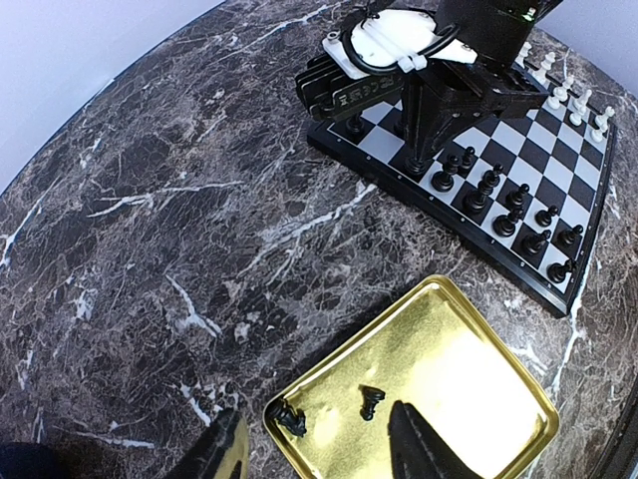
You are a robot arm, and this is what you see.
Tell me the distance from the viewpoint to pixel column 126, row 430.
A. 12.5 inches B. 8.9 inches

B

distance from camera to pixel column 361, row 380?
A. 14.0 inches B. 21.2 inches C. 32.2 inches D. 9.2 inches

D

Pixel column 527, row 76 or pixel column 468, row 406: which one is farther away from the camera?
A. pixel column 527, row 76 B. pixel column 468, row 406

B

